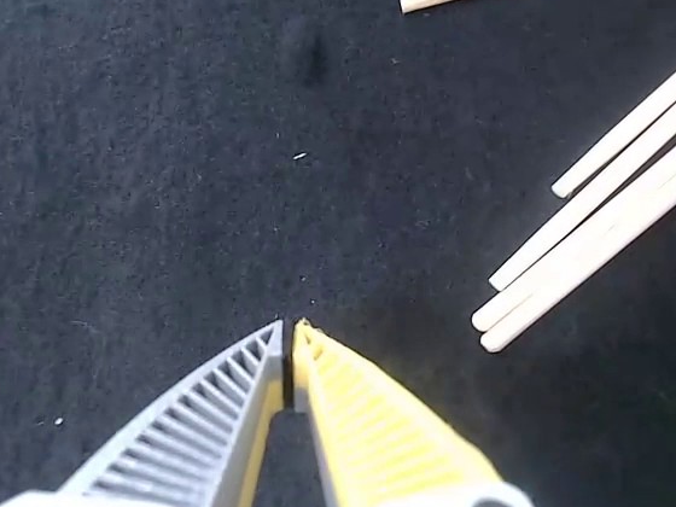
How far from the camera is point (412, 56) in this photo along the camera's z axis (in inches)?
6.96

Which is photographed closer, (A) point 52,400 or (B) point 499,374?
(B) point 499,374

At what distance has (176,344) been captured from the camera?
0.545ft

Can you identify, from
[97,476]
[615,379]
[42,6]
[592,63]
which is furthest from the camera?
[42,6]

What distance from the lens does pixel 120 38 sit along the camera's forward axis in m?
0.206

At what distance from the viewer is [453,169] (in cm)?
16.3

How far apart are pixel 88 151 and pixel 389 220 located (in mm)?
112

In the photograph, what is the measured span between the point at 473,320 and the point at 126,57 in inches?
6.16

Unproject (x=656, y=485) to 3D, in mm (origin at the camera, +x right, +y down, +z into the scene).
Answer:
(74, 54, 132)

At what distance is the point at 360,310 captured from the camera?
157mm

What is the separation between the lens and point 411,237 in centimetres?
16.0

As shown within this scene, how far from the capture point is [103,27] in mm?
209

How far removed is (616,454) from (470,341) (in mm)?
42

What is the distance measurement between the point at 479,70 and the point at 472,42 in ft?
0.034

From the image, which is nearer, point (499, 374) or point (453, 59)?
point (499, 374)

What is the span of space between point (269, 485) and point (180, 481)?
0.232 ft

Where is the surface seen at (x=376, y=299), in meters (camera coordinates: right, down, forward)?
(0.011, 0.013, 0.157)

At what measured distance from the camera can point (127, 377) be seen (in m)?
0.167

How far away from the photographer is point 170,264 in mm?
174

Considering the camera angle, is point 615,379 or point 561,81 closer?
point 615,379

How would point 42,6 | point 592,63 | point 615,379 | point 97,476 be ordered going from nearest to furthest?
point 97,476
point 615,379
point 592,63
point 42,6

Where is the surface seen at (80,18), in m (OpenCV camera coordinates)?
(-0.101, -0.092, 0.213)

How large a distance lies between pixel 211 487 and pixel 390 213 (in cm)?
10.0
